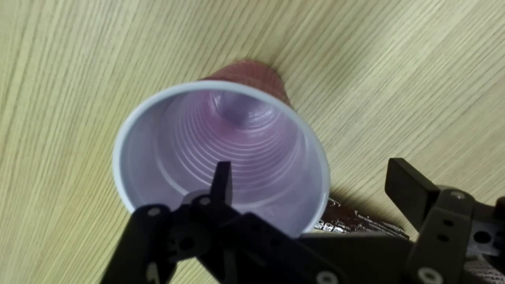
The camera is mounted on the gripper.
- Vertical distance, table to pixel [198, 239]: 14.4 cm
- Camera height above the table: 21.7 cm
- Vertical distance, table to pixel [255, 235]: 15.4 cm
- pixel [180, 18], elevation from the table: 0.0 cm
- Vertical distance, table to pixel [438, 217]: 14.3 cm
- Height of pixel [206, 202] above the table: 13.2 cm
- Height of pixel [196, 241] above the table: 14.4 cm
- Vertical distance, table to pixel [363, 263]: 15.8 cm
